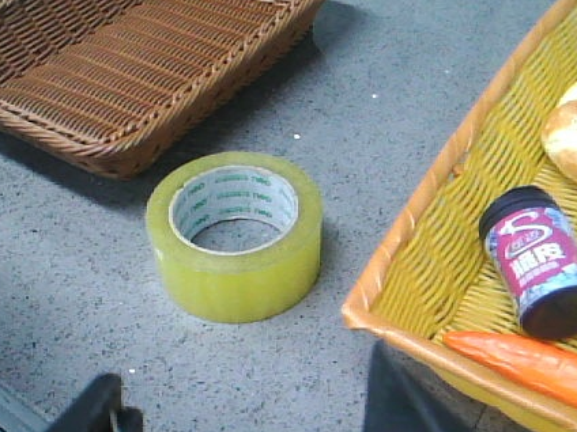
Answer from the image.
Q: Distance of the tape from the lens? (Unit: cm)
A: around 38.9 centimeters
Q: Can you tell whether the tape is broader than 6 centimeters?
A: yes
